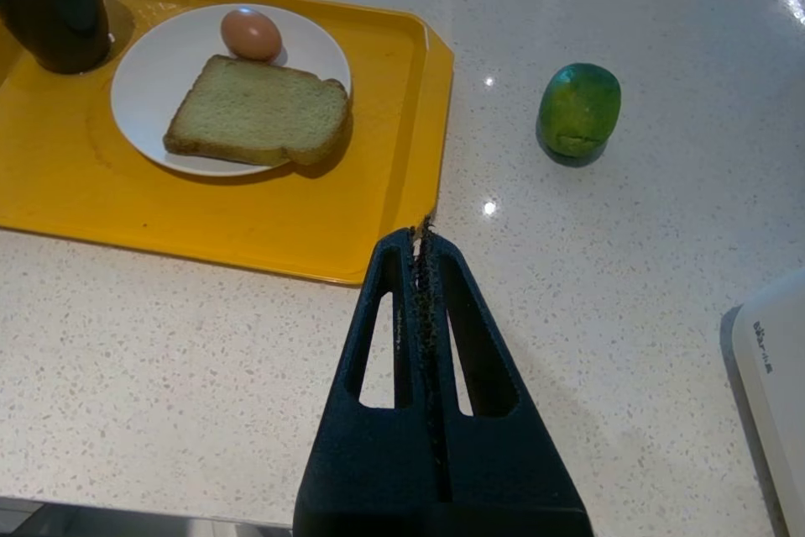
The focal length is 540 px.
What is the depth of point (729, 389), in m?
0.38
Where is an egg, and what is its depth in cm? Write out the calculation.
Location: (249, 31)
Endpoints: (222, 22), (281, 48)
Size in the image = sqrt((281 - 222)^2 + (48 - 22)^2) = 64 px
Actual size ≈ 5.6 cm
Depth = focal length * actual size / size in the image = 540 * 5.6 / 64 = 47.2 cm
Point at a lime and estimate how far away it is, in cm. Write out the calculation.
Location: (582, 96)
Endpoints: (564, 155), (594, 65)
Size in the image = sqrt((594 - 564)^2 + (155 - 65)^2) = 95 px
Actual size ≈ 7.3 cm
Depth = focal length * actual size / size in the image = 540 * 7.3 / 95 = 41.5 cm
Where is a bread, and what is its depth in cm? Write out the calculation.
Location: (261, 115)
Endpoints: (182, 102), (345, 123)
Size in the image = sqrt((345 - 182)^2 + (123 - 102)^2) = 164 px
Actual size ≈ 13.8 cm
Depth = focal length * actual size / size in the image = 540 * 13.8 / 164 = 45.4 cm
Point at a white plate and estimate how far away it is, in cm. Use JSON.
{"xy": [160, 66], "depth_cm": 47.4}
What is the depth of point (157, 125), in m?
0.44
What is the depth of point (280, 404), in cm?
35.7
